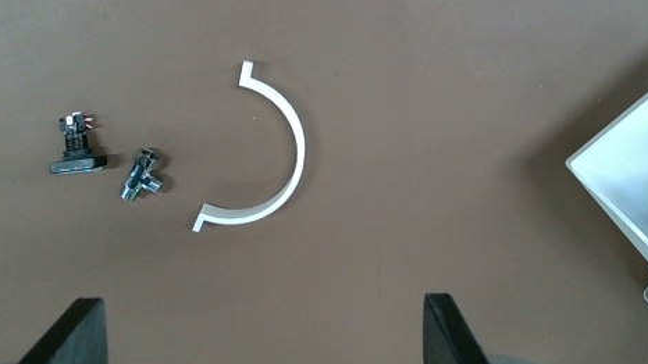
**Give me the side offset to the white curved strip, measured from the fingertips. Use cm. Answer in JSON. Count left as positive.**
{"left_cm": 8.2}

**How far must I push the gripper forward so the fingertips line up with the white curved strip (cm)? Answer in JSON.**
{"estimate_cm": 42.4}

